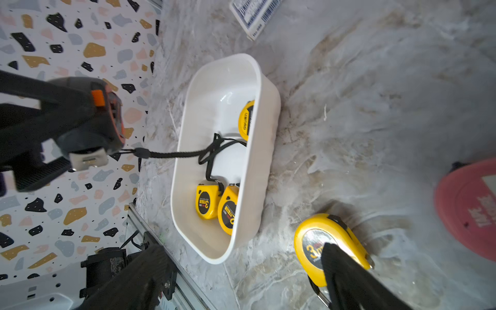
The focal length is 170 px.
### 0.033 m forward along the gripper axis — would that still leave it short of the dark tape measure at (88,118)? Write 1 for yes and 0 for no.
1

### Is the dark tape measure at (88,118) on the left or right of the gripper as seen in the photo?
Left

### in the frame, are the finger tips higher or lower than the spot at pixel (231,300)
Higher

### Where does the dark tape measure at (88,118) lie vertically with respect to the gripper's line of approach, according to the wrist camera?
0.057 m up

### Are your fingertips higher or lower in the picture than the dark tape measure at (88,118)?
Lower

